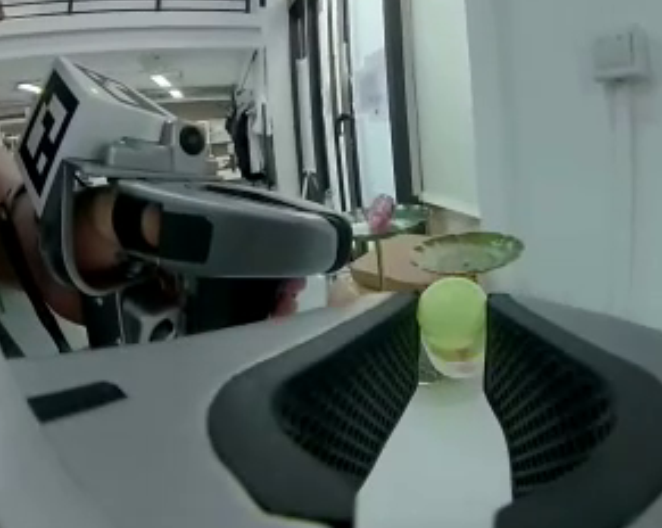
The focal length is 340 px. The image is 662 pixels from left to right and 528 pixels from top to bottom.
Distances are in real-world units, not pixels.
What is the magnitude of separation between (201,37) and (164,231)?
5.58 m

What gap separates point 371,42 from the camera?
178.6 centimetres

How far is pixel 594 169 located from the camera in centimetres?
46.5

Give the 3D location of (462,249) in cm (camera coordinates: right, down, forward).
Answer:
(23.5, -1.8, 61.0)

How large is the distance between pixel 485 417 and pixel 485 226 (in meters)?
0.46

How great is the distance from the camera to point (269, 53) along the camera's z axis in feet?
12.33

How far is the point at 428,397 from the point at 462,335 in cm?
49.1

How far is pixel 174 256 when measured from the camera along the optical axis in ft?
0.50

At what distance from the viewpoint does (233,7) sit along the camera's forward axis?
4.32 meters

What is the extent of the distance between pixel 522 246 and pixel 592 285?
0.633 feet

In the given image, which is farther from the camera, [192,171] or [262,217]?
[192,171]

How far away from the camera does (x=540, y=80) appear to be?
0.50 metres

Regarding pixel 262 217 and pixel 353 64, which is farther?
pixel 353 64

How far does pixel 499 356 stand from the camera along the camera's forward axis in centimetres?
10.3

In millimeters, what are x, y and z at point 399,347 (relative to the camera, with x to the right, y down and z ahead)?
(20, 27, 115)

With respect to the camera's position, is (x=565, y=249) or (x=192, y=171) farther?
(x=565, y=249)

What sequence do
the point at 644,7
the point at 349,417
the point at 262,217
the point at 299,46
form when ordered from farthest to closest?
the point at 299,46 → the point at 644,7 → the point at 262,217 → the point at 349,417

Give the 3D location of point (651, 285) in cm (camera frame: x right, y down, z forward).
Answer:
(51.1, 8.4, 43.2)

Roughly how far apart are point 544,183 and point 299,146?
3.91m

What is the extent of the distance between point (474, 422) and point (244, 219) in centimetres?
47.6

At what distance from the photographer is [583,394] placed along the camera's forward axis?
0.07 meters

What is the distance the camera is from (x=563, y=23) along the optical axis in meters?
0.40

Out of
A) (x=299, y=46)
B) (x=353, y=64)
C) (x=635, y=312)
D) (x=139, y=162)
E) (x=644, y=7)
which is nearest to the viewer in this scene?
(x=139, y=162)
